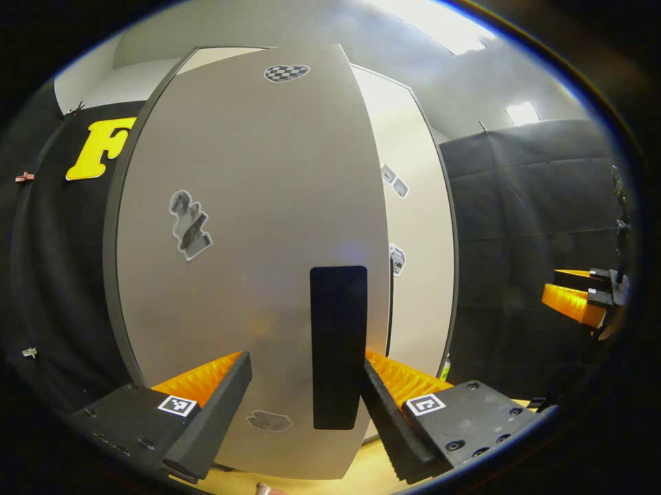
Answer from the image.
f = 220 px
the spot at [471, 195] depth estimate: 1.063 m
the spot at [458, 212] z distance from camera: 1.183 m
the spot at [206, 408] distance from viewpoint: 0.058 m
camera depth of the spot at [431, 161]: 0.372 m
depth reading for the spot at [460, 202]: 1.161 m
